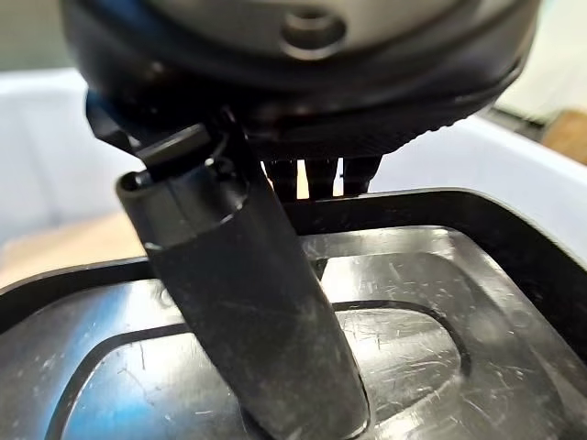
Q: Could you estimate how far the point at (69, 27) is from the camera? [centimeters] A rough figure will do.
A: It's 4 cm away.
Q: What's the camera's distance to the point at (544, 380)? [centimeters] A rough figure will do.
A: Depth: 11 cm.
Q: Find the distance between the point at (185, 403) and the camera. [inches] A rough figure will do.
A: Around 4 in.
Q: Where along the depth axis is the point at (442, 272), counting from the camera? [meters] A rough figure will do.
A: Around 0.14 m.
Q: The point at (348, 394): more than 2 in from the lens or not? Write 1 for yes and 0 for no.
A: 1
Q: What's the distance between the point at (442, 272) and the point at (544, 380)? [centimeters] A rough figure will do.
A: Around 6 cm.
